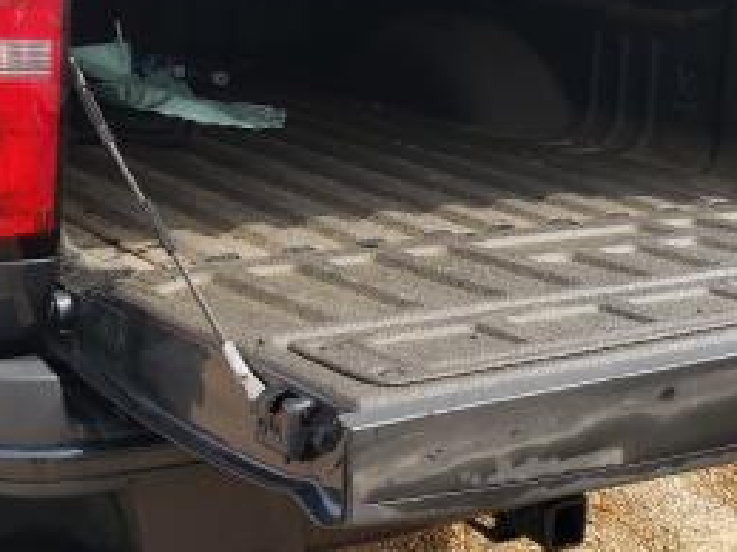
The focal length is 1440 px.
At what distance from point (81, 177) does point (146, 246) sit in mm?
605

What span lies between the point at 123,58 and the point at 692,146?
1.64 m

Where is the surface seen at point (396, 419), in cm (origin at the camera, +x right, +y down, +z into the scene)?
(3, 16, 163)

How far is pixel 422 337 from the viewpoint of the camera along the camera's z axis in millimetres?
2001

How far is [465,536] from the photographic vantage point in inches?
135

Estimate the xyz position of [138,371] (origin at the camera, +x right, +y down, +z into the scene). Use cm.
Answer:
(-30, 12, 192)

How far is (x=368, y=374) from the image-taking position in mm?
1803

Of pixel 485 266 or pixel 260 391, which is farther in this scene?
pixel 485 266

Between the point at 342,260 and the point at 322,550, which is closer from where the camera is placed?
the point at 322,550

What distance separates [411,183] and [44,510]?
1.47 m

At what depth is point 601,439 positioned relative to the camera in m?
1.80

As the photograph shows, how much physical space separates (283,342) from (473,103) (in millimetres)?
2172

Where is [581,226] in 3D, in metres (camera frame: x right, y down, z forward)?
(0.42, -0.10, 2.87)

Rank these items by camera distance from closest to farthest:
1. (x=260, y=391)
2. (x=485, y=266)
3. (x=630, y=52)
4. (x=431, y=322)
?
(x=260, y=391)
(x=431, y=322)
(x=485, y=266)
(x=630, y=52)

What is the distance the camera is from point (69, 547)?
2014 mm

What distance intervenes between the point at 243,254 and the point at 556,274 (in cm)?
55

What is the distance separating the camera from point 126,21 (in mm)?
4441

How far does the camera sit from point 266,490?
1858 mm

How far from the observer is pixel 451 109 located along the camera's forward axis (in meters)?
4.07

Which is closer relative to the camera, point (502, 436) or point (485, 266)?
point (502, 436)

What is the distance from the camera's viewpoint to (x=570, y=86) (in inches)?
147

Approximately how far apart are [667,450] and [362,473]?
0.47m

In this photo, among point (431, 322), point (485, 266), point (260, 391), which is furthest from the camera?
point (485, 266)
